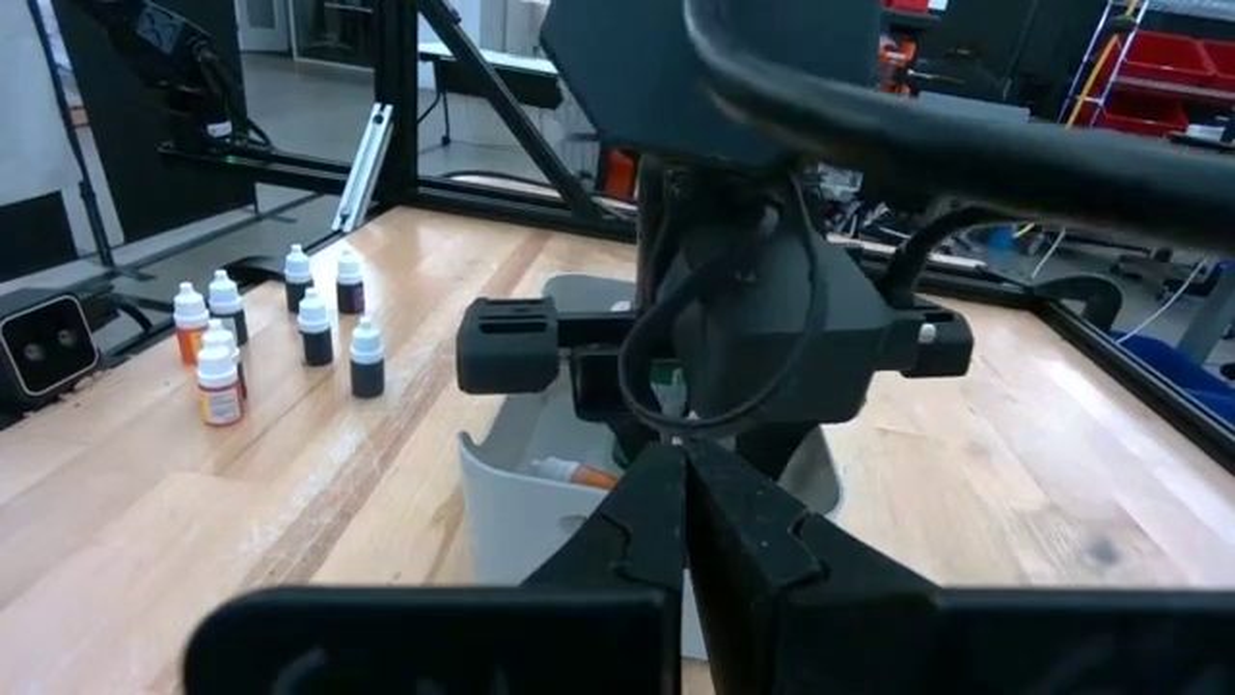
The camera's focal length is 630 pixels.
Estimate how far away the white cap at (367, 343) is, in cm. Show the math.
Physical span: about 2.8 cm
Edge pixels: (367, 315), (367, 363)
Span in pixels = 363 - 315 = 48 px
Distance from the camera = focal length * physical span / span in pixels = 630 * 2.8 / 48 = 36.8 cm
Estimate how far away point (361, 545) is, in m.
0.274
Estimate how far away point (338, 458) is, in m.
0.321
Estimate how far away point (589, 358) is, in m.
0.216
